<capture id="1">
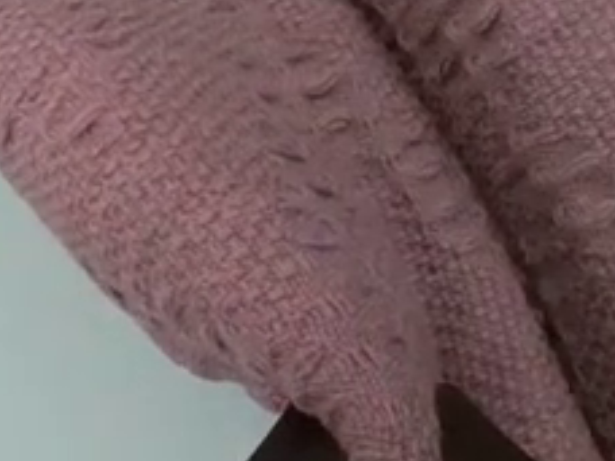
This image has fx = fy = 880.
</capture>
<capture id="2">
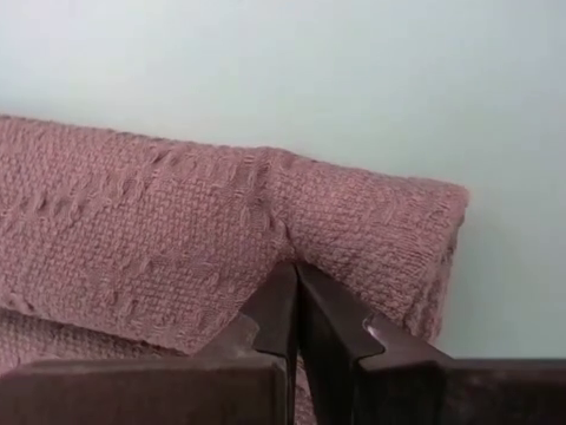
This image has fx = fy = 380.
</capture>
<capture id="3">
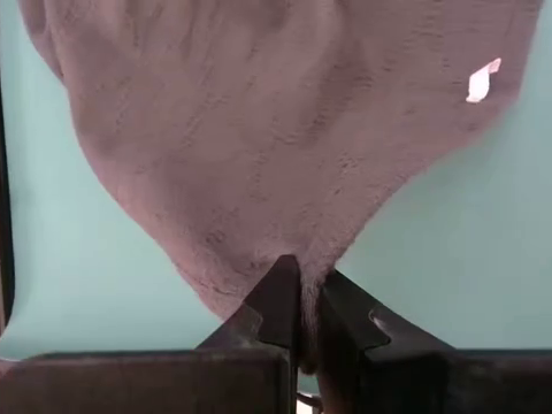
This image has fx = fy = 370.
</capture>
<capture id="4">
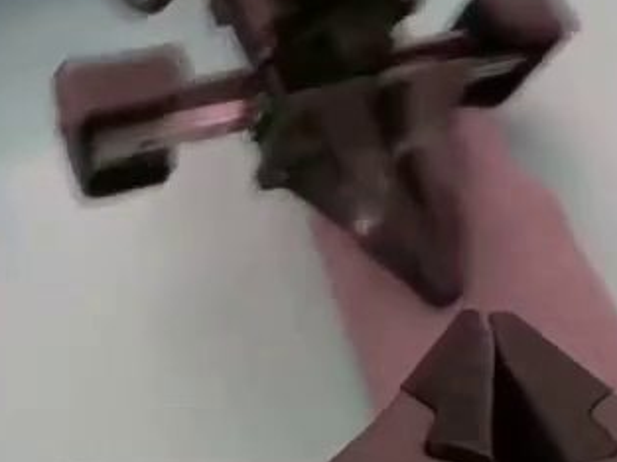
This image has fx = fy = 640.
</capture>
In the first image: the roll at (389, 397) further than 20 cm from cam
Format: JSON {"answer": false}
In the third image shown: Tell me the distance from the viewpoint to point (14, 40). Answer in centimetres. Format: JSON {"answer_cm": 37.5}
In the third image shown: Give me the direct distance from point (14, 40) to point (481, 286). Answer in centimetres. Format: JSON {"answer_cm": 49.3}
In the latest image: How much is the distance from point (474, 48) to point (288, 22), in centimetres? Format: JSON {"answer_cm": 8.0}
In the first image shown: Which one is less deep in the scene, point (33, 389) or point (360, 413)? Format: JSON {"answer": "point (360, 413)"}
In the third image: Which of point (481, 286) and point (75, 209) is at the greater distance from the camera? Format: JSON {"answer": "point (75, 209)"}
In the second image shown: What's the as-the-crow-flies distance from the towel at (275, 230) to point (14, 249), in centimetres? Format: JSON {"answer_cm": 7.8}
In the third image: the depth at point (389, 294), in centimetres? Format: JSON {"answer_cm": 30.2}
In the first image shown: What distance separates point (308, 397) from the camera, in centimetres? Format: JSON {"answer_cm": 9.0}
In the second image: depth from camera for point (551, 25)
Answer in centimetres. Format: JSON {"answer_cm": 10.6}
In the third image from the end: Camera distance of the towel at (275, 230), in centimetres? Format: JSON {"answer_cm": 10.2}
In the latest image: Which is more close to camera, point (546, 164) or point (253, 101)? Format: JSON {"answer": "point (253, 101)"}
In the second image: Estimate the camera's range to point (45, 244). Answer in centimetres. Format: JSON {"answer_cm": 10.7}
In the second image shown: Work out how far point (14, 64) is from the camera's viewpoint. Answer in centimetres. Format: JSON {"answer_cm": 13.2}
